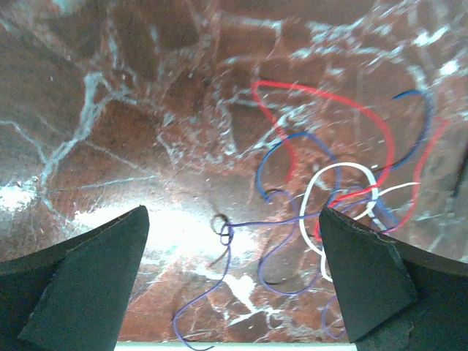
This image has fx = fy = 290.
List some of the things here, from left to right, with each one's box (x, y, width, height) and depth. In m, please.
- purple string: [173, 190, 196, 161], 0.234 m
- blue string: [173, 228, 61, 123], 0.236 m
- blue string: [256, 132, 85, 73], 0.232 m
- blue string: [258, 192, 109, 104], 0.258 m
- red string: [385, 121, 65, 112], 0.299 m
- blue string: [391, 89, 43, 81], 0.282 m

